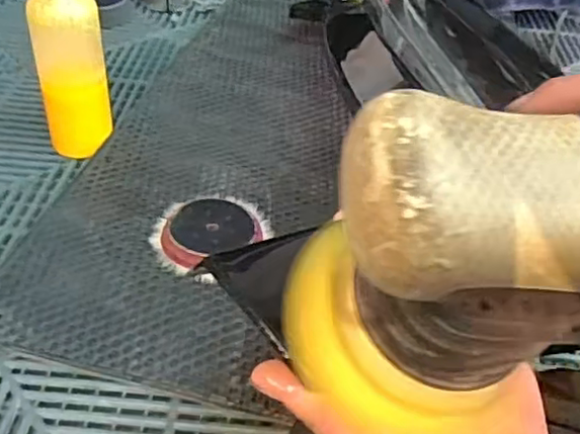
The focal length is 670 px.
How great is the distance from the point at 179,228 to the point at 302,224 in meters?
0.117

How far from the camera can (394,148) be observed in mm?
180

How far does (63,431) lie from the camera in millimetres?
487

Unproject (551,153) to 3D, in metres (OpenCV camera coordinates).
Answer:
(0.076, -0.019, 0.191)

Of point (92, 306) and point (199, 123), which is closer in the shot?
point (92, 306)

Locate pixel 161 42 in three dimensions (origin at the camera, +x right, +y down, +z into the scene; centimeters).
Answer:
(-17.5, -23.8, 91.2)

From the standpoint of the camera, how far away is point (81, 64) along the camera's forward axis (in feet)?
2.134

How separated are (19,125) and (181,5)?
0.327m

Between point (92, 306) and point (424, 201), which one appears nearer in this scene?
point (424, 201)

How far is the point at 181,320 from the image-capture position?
1.783ft

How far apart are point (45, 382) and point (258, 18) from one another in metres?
0.606

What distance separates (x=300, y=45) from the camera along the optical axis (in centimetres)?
88.7

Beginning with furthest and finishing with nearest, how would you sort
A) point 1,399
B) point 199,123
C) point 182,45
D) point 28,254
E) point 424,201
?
point 182,45 > point 199,123 > point 28,254 > point 1,399 > point 424,201

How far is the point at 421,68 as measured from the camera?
21.96 inches

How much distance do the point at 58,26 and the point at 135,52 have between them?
0.275m

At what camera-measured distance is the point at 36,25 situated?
2.016 ft

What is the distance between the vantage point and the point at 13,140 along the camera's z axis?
72.9 cm

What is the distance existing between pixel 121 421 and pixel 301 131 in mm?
376

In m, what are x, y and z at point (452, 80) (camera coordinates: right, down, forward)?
(0.129, -0.108, 0.518)

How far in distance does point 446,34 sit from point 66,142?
0.399 metres

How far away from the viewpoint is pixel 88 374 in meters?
0.515

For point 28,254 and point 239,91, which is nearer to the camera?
point 28,254

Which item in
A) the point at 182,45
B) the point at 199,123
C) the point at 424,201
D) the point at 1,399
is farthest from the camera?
the point at 182,45
